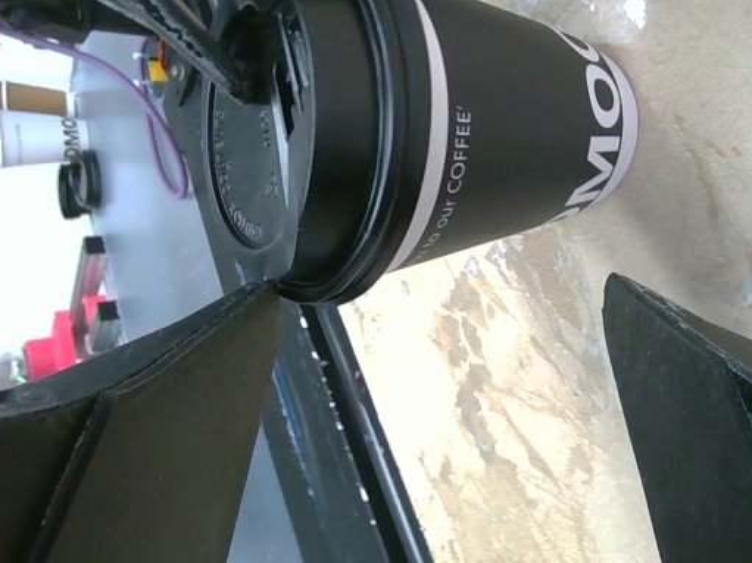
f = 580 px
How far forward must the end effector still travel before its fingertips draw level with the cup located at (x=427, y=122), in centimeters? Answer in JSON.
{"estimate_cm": 0.9}

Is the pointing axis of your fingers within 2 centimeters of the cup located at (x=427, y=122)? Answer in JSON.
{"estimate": false}

